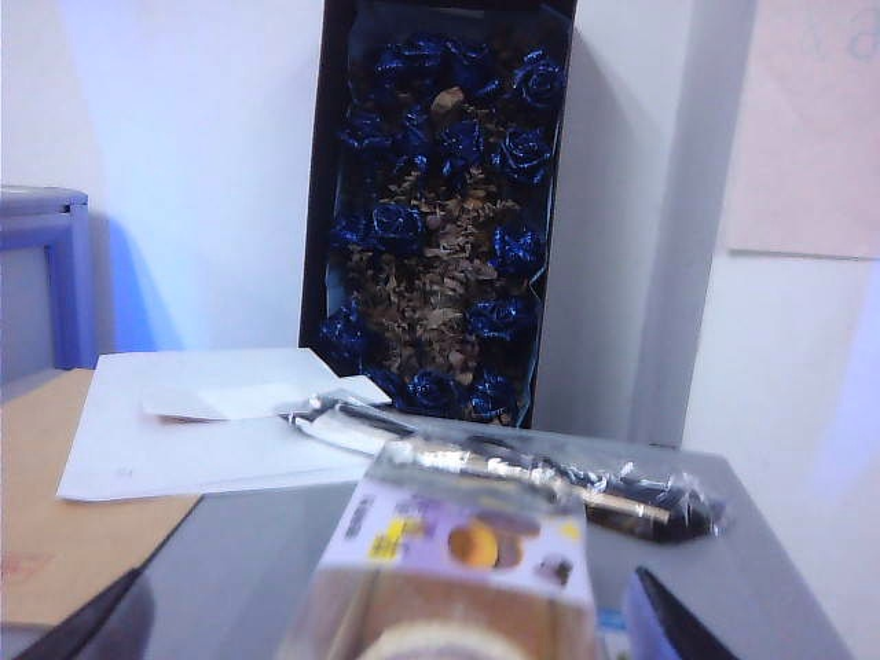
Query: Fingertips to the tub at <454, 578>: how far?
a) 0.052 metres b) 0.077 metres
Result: a
